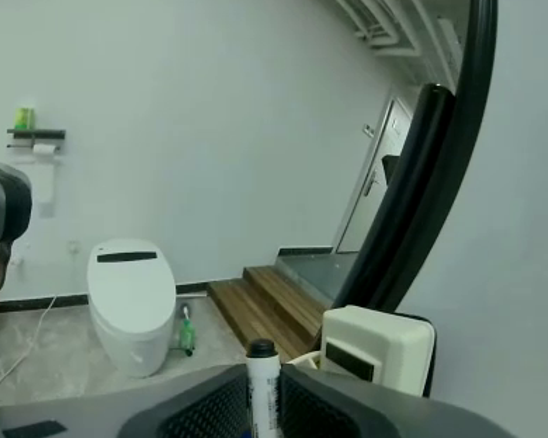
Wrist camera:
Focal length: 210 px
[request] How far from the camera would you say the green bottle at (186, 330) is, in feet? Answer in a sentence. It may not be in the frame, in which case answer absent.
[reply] The camera is separated from the green bottle at (186, 330) by 3.4 feet.
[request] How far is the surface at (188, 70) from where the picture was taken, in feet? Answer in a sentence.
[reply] The surface at (188, 70) lies at roughly 3.7 feet from the camera.
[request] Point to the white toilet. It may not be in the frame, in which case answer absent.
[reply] (135, 299)
